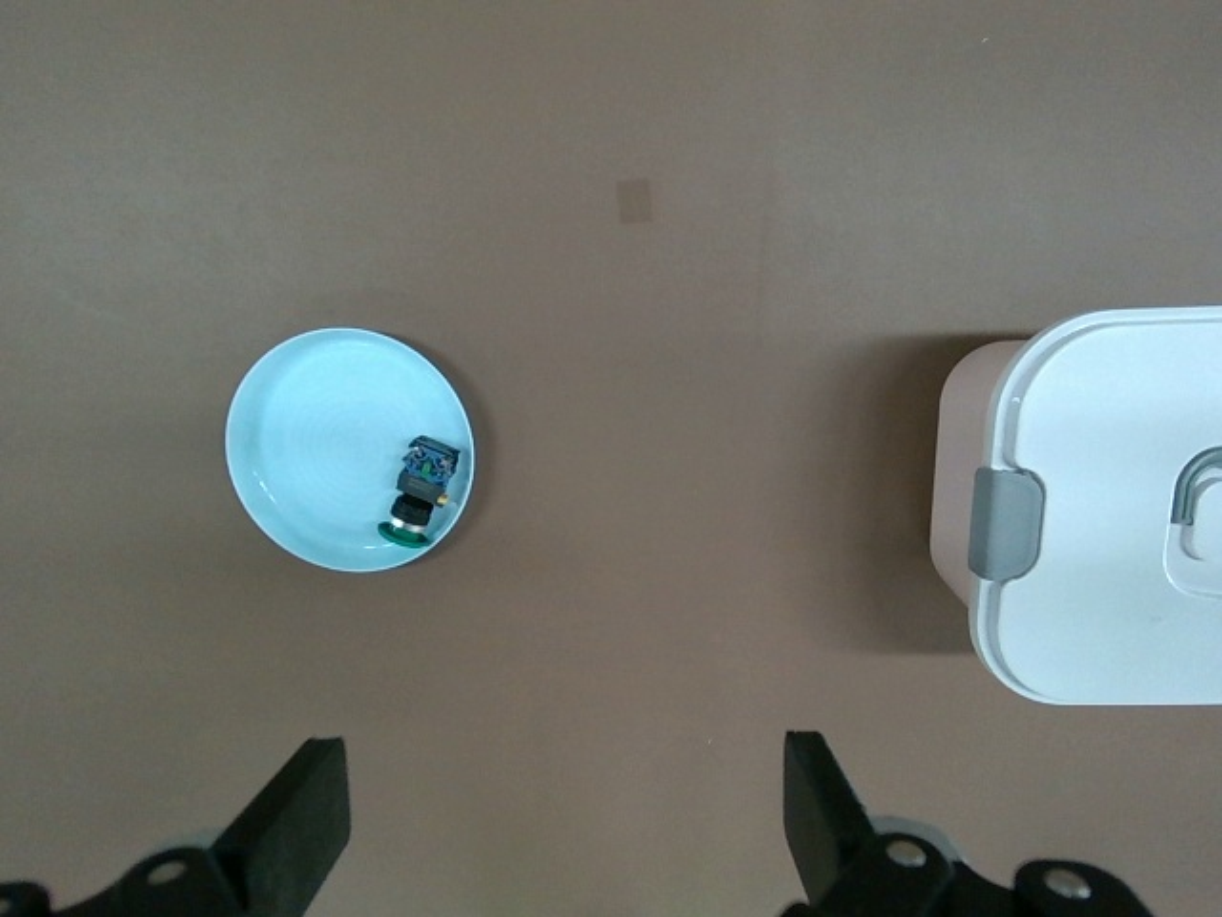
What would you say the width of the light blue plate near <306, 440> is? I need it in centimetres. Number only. 18.5
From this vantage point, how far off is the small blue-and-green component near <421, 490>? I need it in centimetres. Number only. 54.1
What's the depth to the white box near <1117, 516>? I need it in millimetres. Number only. 415
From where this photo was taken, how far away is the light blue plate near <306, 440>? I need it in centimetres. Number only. 56.1
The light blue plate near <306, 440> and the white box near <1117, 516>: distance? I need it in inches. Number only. 21.3
